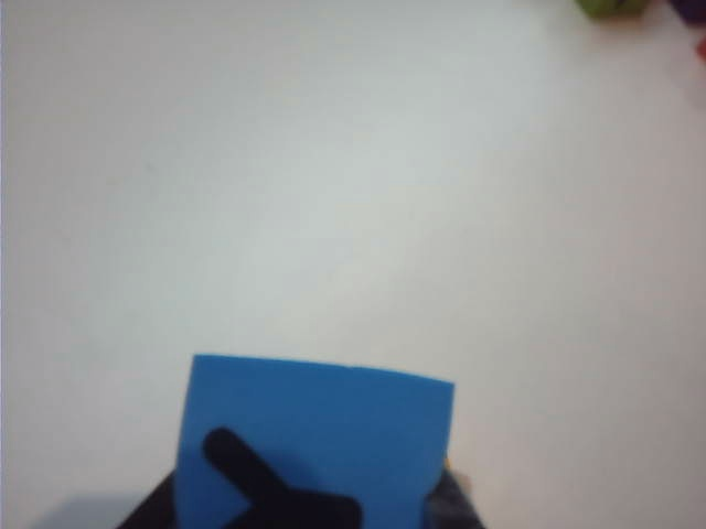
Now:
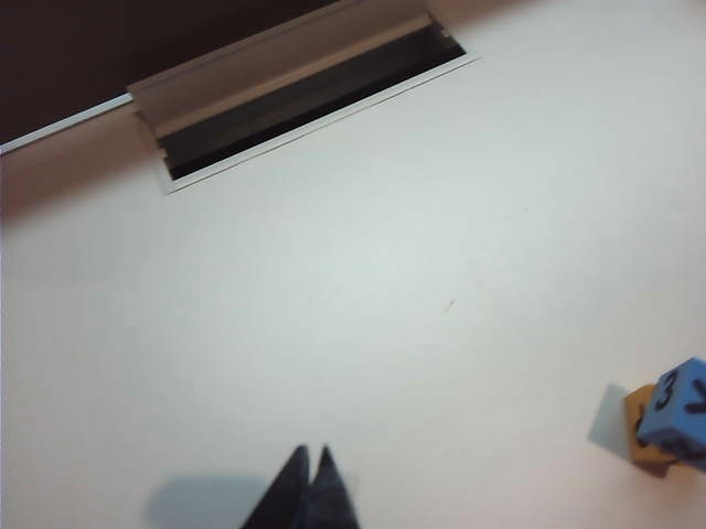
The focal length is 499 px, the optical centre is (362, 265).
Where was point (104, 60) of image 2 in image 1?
out of view
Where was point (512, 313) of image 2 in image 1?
[113, 342]
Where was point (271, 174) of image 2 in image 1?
out of view
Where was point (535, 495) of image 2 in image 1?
out of view
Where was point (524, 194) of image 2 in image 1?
[145, 138]
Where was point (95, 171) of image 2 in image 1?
out of view
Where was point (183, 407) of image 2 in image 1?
out of view
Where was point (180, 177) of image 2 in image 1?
out of view
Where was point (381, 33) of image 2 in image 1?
out of view
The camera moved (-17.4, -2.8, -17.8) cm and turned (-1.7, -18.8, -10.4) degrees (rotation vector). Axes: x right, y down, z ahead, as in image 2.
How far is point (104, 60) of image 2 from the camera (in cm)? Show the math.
In image 1: out of view, so can't triangulate
Depth: about 54.3 cm
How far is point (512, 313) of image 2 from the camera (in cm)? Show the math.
In image 1: (113, 342)
Lens distortion: small
With the camera's turn undone = (113, 342) rotated by (1.7, 18.8, 10.4) degrees = (287, 292)
Disparity in x = 287 - 512 = -225 px
Pixels from centre = 287 - 362 = -75 px
Depth = (focal length * move right - pixels from centre * move ahead) / disparity = (499 * (-17.4) - (-75) * (-17.8)) / (-225) = (-8682.6 - 1335) / (-225) = -10017.6 / (-225) = 44.5 cm
